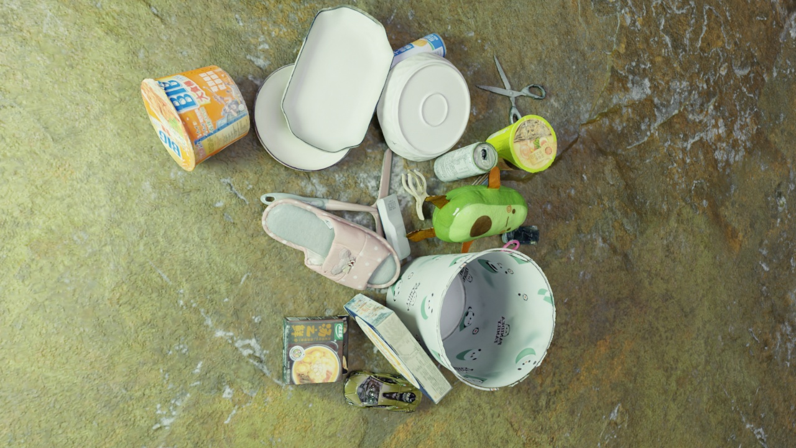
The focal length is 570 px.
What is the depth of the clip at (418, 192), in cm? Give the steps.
Opposite edges: (401, 174), (424, 219)
Physical span parallel to the image plane ≈ 10.0 cm
Span in the image = √((424 − 401)² + (219 − 174)²) = 51 px
Depth = focal length × physical span / span in the image = 570 × 10.0 / 51 = 111.8 cm
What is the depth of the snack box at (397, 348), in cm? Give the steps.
Opposite edges: (357, 295), (441, 399)
Physical span parallel to the image plane ≈ 23.8 cm
Span in the image = √((441 − 357)² + (399 − 295)²) = 134 px
Depth = focal length × physical span / span in the image = 570 × 23.8 / 134 = 101.2 cm
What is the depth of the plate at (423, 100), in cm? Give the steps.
Opposite edges: (421, 52), (421, 161)
Physical span parallel to the image plane ≈ 20.8 cm
Span in the image = 161 − 52 = 109 px
Depth = focal length × physical span / span in the image = 570 × 20.8 / 109 = 108.8 cm
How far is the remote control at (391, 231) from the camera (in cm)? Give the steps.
Opposite edges: (385, 196), (402, 260)
Physical span parallel to the image plane ≈ 12.7 cm
Span in the image = √((402 − 385)² + (260 − 196)²) = 66 px
Depth = focal length × physical span / span in the image = 570 × 12.7 / 66 = 109.7 cm
